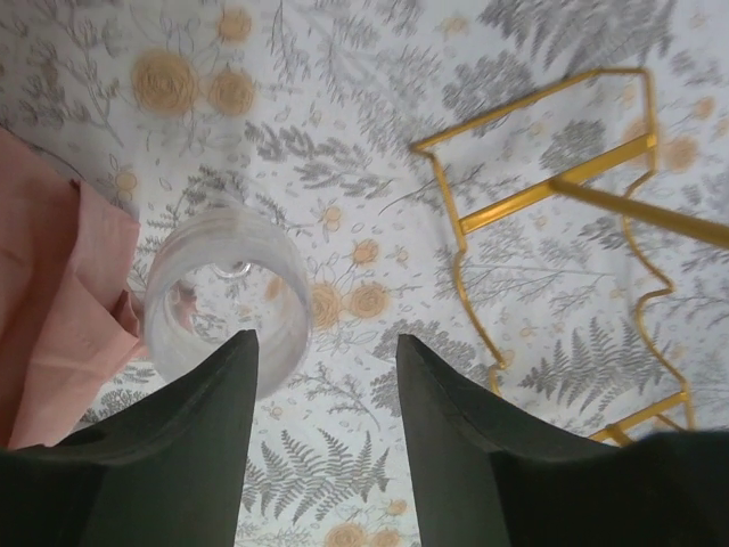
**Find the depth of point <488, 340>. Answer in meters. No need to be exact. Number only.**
0.39

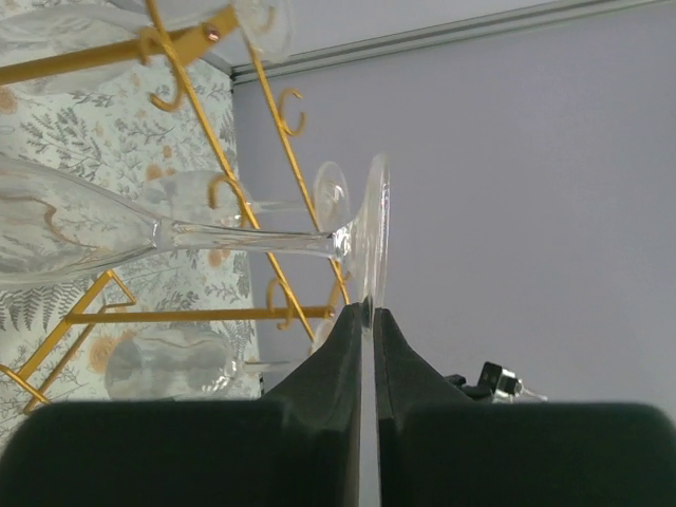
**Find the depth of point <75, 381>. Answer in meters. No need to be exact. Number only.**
0.54

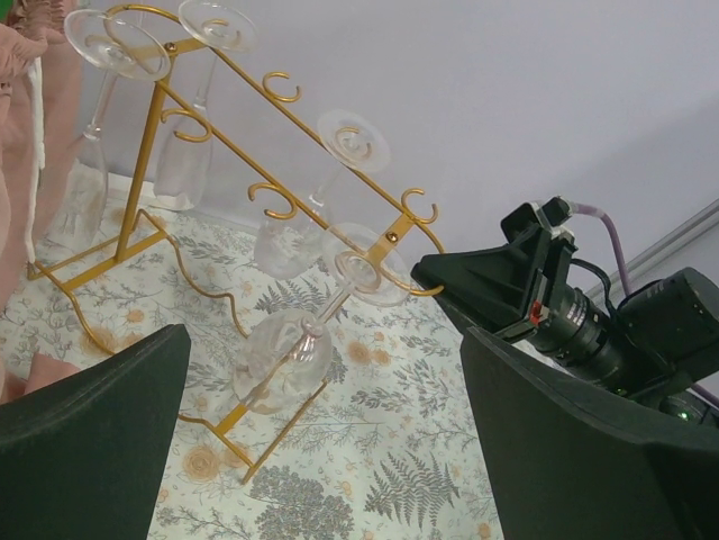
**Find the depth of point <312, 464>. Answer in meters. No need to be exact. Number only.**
0.58

